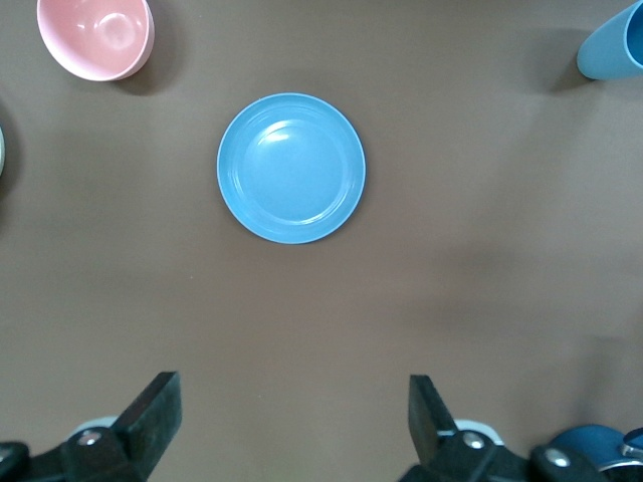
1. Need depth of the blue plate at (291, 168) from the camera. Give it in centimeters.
~53.4 cm.
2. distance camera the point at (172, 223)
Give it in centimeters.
~56.1 cm.
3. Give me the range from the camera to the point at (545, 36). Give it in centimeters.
~49.3 cm.
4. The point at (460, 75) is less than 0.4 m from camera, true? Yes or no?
No.
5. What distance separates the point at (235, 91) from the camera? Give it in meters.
~0.521 m.
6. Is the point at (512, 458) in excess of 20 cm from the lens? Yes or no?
No.
